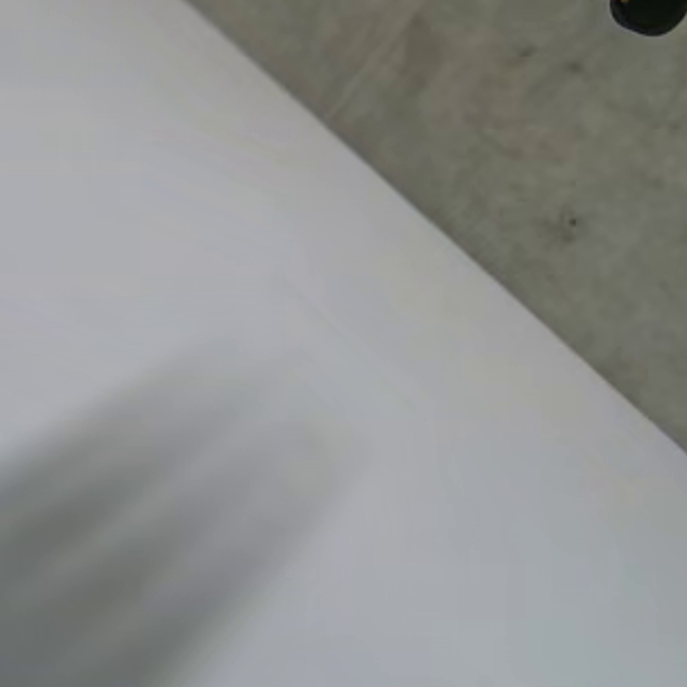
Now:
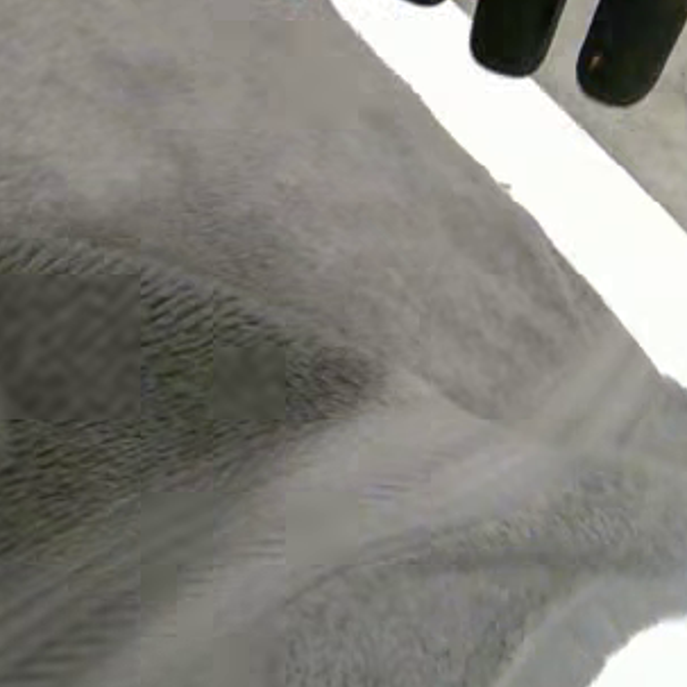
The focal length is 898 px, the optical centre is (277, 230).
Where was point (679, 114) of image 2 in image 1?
[561, 250]
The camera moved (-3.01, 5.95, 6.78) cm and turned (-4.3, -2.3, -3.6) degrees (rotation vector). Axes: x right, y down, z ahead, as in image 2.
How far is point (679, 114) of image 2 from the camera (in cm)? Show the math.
Match in image 1: (561, 250)
Lens distortion: small
With the camera's turn undone = (561, 250) rotated by (4.3, 2.3, 3.6) degrees = (602, 202)
Shift in y = 202 - 114 = 88 px
Pixels from centre = 202 - 230 = -28 px
Depth = (focal length * move down - pixels from centre * move ahead) / shift = (898 * 5.95 - (-28) * 6.78) / 88 = (5343.1 - (-189.84)) / 88 = 5532.94 / 88 = 62.9 cm
